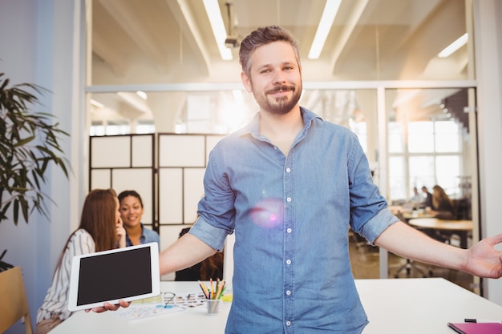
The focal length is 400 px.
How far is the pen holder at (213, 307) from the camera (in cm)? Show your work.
Endpoints: (213, 299), (213, 314)
Actual span ≈ 7.2 cm
Apparent span = 314 − 299 = 15 px
Depth = focal length × actual span ÷ apparent span = 400 × 7.2 ÷ 15 = 192.0 cm
